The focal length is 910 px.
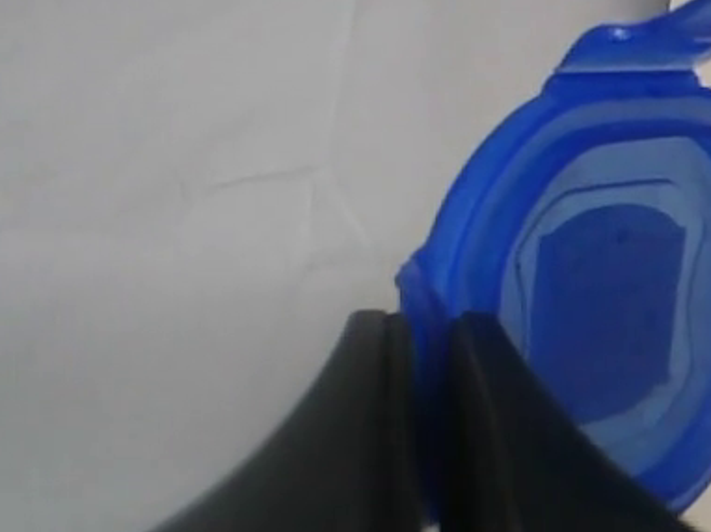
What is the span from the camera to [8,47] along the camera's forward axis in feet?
1.228

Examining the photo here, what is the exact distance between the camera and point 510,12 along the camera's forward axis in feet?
1.460

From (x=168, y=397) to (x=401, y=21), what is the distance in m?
0.200

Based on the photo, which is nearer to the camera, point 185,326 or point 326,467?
point 326,467

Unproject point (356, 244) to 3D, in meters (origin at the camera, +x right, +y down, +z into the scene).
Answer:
(0.000, -0.010, 0.432)

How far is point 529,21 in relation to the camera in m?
0.449

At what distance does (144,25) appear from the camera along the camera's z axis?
39.0cm

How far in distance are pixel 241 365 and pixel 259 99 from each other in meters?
0.119

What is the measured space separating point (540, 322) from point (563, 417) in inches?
2.67

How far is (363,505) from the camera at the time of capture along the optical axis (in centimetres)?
7.3

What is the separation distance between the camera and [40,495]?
402 millimetres

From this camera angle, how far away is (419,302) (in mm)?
125

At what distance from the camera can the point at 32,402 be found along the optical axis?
39.5cm

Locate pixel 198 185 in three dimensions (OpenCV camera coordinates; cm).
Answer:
(-6.8, -3.6, 40.5)

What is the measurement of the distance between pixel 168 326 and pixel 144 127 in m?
0.086

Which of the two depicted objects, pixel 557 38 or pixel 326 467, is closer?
pixel 326 467

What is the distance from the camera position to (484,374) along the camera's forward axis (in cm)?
9.7

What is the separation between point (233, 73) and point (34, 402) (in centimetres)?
15.9

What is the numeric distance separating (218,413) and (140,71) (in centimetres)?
15.3

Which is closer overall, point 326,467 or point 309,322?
point 326,467

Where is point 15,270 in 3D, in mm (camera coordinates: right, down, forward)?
(-135, 1, 386)
